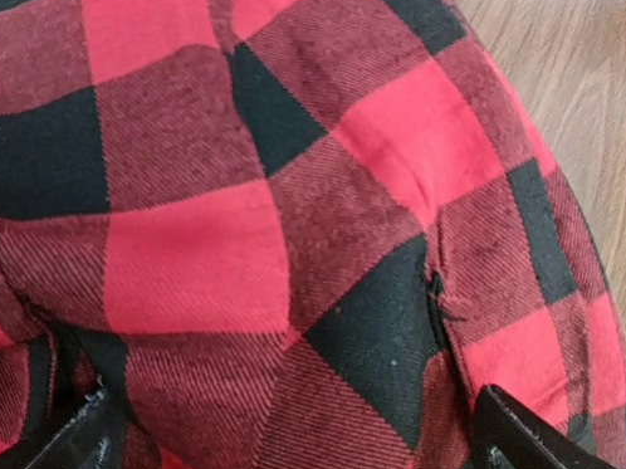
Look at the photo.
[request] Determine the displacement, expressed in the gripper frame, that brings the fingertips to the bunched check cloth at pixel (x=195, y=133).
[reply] left by 0.9in, up by 2.4in, forward by 1.1in
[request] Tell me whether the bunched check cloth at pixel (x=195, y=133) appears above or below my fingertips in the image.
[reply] above
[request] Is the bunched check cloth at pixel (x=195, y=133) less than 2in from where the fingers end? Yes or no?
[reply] no
